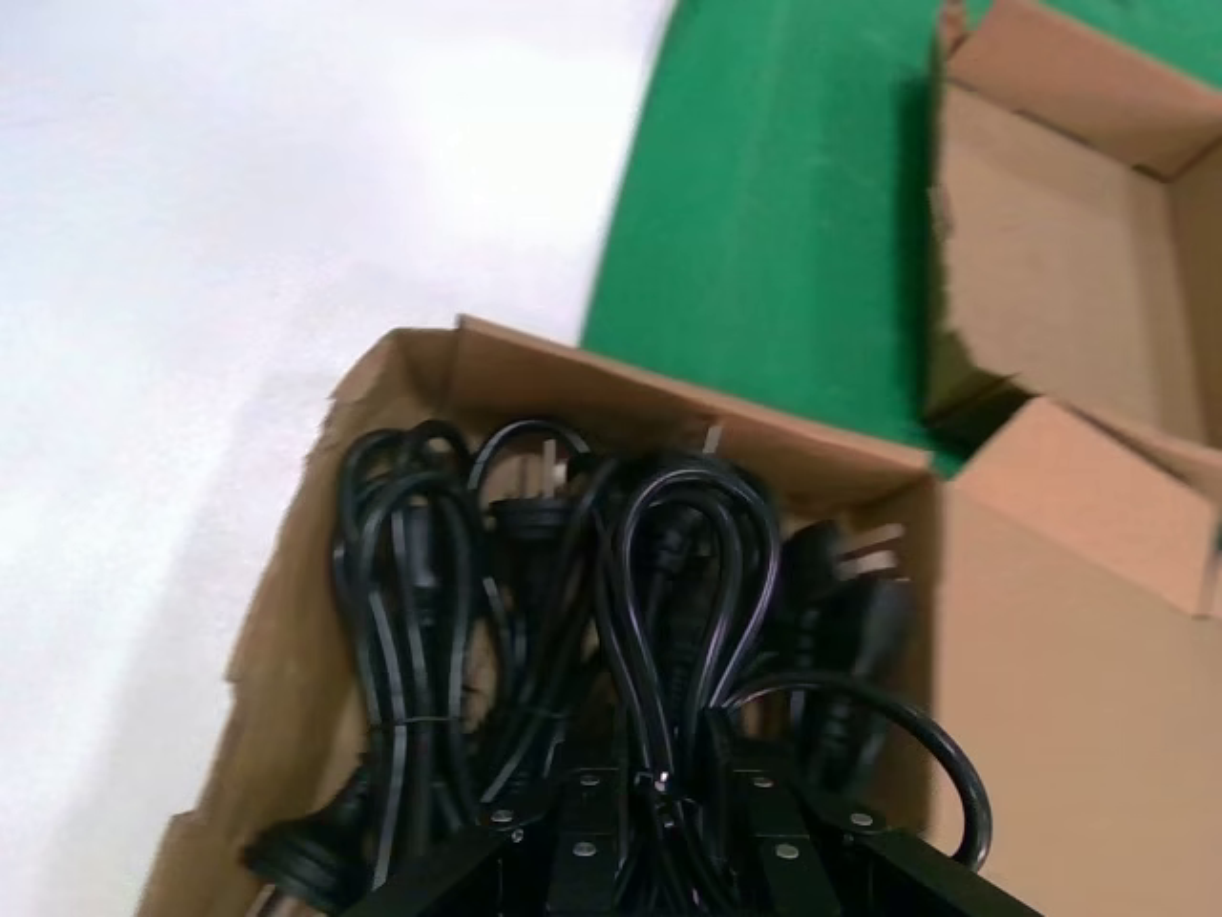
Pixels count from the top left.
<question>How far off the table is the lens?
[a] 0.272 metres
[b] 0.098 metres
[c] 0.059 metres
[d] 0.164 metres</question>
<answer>[a]</answer>
